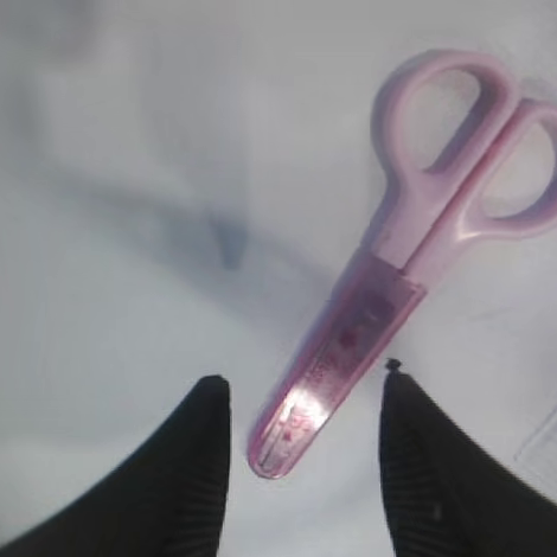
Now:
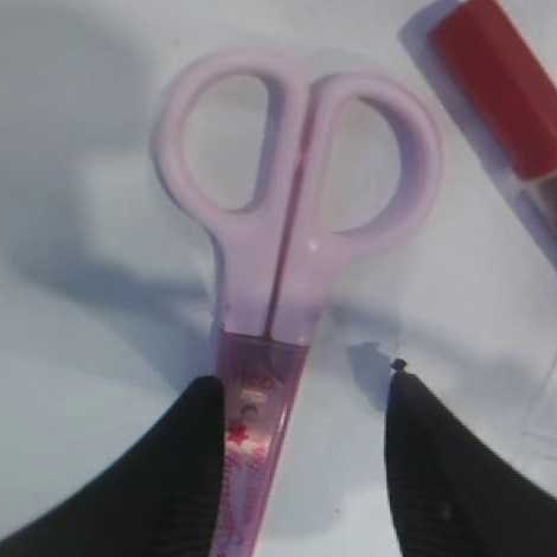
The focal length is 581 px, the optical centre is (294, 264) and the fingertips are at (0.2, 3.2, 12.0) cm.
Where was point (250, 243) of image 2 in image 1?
[423, 198]
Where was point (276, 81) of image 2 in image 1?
[497, 88]
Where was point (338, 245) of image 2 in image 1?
[483, 225]
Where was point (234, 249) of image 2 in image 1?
[408, 197]
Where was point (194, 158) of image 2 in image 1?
[409, 120]
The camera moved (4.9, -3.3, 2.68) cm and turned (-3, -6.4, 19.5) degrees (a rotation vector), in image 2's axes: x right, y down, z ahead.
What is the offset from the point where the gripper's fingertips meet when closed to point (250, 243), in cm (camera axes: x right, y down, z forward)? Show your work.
Same point in image 1: (423, 198)
Lens distortion: small
Without the rotation = (423, 198) rotated by (3, 6.4, -19.5) degrees = (457, 113)
Shift in x = 457 - 250 = 207 px
Pixels from centre = 457 - 294 = 163 px
Depth = (focal length * move right - pixels from centre * move ahead) / shift = (581 * 4.9 - 163 * 2.68) / 207 = (2846.9 - 436.84) / 207 = 2410.06 / 207 = 11.6 cm
Right of the camera = (x - centre x) * depth / focal length = (250 - 294) * 11.6 / 581 = -0.9 cm
Down from the camera = (y - centre y) * depth / focal length = (243 - 264) * 11.6 / 581 = -0.4 cm
Offset = (right, down, depth) - fingertips = (-0.9, -0.4, 11.6) - (0.2, 3.2, 12.0) = (-1.1, -3.6, -0.4) cm
Is that point where the fingertips would close? no
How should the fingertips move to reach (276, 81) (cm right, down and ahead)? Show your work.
Same point in image 1: (497, 88)
Lens distortion: small
Without the rotation = (497, 88) rotated by (3, 6.4, -19.5) degrees = (495, -26)
Shift in x = 495 - 276 = 219 px
Pixels from centre = 495 - 294 = 201 px
Depth = (focal length * move right - pixels from centre * move ahead) / shift = (581 * 4.9 - 201 * 2.68) / 219 = (2846.9 - 538.68) / 219 = 2308.22 / 219 = 10.5 cm
Right of the camera = (x - centre x) * depth / focal length = (276 - 294) * 10.5 / 581 = -0.3 cm
Down from the camera = (y - centre y) * depth / focal length = (81 - 264) * 10.5 / 581 = -3.3 cm
Offset = (right, down, depth) - fingertips = (-0.3, -3.3, 10.5) - (0.2, 3.2, 12.0) = (-0.5, -6.5, -1.5) cm
Is that point where the fingertips would close? no
